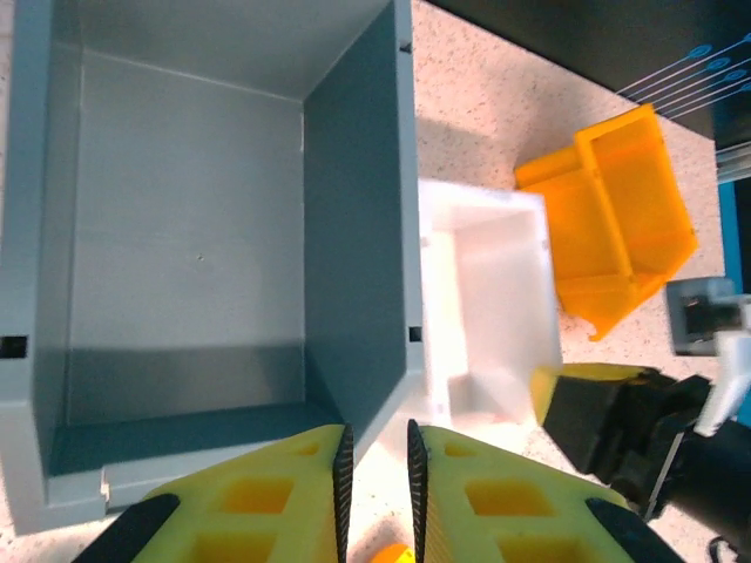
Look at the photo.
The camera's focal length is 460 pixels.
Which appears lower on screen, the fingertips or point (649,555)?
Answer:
Point (649,555) is lower in the image.
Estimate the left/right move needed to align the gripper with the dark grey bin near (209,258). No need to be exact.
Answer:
Maybe 10 cm to the left.
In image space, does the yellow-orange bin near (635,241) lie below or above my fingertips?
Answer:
The yellow-orange bin near (635,241) appears above the fingertips in the image.
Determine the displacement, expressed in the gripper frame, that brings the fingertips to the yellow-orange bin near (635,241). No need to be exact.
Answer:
Move 25 cm to the right, 10 cm down and 36 cm forward.
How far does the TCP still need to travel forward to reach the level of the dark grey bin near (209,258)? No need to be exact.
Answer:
About 18 cm, forward only.
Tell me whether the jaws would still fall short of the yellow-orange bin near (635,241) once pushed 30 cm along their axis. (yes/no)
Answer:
yes
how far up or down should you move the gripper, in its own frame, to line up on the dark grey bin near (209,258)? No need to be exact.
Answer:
The TCP, moving up or down in gripper coordinates to center on the dark grey bin near (209,258), needs to go 4 cm down.
